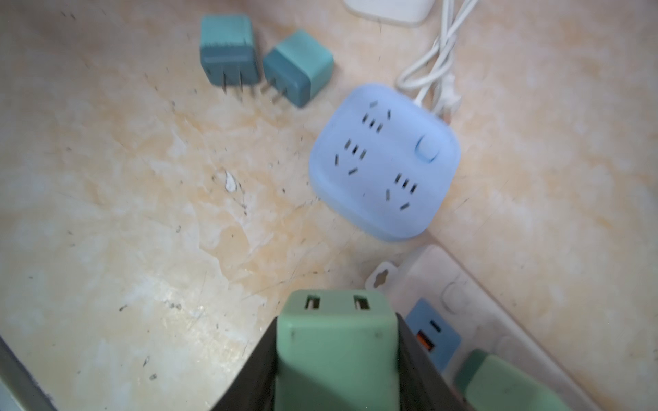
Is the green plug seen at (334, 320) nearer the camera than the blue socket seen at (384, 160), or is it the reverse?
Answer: The closer one is the green plug.
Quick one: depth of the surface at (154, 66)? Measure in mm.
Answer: The depth is 198 millimetres.
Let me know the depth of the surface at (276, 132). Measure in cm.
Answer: Estimated at 19.5 centimetres.
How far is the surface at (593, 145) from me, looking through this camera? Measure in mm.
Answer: That's 227 millimetres.
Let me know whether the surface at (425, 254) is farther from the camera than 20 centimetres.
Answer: no
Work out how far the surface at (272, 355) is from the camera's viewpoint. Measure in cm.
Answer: Roughly 7.5 centimetres from the viewpoint.
